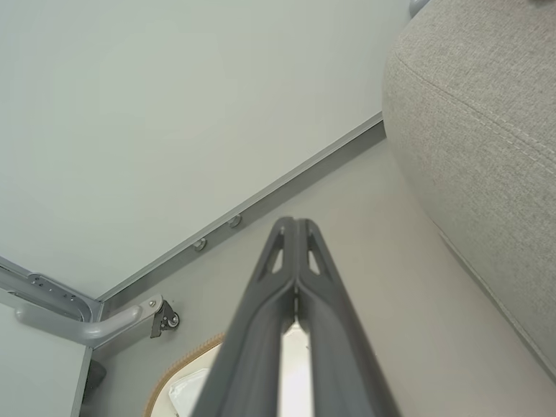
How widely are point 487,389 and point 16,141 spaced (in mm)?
783

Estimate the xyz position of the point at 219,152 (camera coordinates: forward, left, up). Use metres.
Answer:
(0.675, 0.112, 0.106)

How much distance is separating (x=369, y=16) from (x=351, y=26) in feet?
0.106

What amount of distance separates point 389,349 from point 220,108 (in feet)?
1.543

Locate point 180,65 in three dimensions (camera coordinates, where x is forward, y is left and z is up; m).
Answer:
(0.561, 0.155, 0.230)

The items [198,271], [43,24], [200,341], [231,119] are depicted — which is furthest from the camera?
[198,271]

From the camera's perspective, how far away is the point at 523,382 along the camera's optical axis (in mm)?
388

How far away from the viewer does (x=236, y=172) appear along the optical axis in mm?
712

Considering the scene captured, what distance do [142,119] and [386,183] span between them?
1.501 ft

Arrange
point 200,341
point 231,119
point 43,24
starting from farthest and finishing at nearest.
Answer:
point 200,341
point 231,119
point 43,24

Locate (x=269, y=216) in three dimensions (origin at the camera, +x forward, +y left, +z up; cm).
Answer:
(81.3, 1.9, -1.8)

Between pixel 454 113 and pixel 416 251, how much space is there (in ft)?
1.113

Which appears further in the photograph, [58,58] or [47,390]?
[47,390]

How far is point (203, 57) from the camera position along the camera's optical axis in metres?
0.561

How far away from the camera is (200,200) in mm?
740

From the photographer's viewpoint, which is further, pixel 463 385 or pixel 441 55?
pixel 463 385

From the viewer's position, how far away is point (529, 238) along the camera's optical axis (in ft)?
0.674

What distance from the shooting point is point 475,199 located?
24.5cm

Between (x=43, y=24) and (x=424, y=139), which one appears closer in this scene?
(x=424, y=139)

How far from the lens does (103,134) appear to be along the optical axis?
612 mm

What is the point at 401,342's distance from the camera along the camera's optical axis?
1.601ft

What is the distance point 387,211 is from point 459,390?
0.983ft

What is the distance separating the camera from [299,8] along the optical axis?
53.7cm
